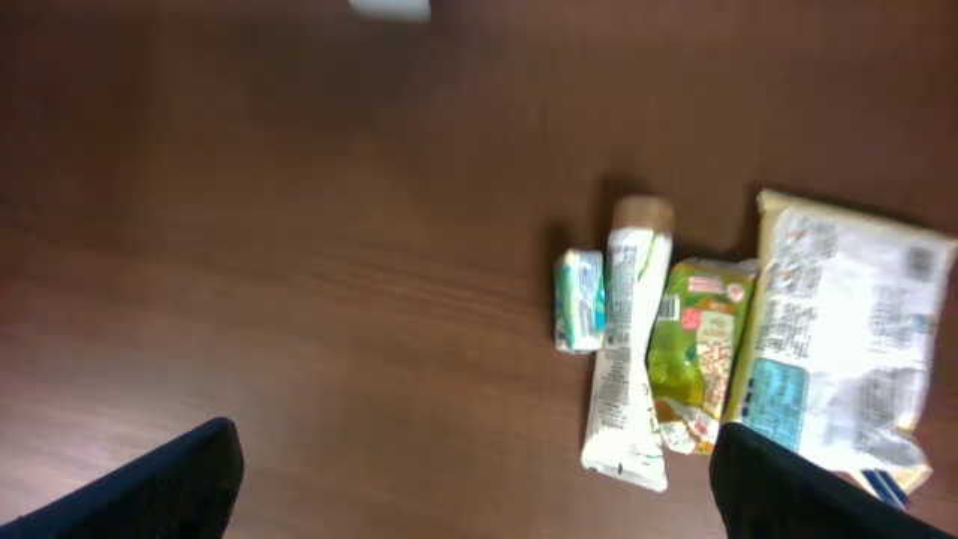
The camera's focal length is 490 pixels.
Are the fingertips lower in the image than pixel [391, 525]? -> no
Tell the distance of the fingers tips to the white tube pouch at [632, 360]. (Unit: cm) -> 28.5 cm
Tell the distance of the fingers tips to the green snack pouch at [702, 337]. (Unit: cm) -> 30.3 cm
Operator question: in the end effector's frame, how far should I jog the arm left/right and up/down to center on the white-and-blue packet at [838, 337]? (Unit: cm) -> right by 25.0 cm, then down by 11.0 cm
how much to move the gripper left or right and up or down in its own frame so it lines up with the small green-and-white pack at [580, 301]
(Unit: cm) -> right by 7.8 cm, then down by 10.4 cm
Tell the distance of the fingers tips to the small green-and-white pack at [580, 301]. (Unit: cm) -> 28.3 cm
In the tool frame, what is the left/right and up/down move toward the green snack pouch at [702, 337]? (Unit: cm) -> right by 16.3 cm, then down by 11.9 cm
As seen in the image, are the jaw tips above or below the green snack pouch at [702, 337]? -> below
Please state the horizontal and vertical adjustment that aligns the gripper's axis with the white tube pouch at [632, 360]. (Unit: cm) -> right by 11.3 cm, then down by 13.7 cm
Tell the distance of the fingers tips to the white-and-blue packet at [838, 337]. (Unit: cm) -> 34.6 cm
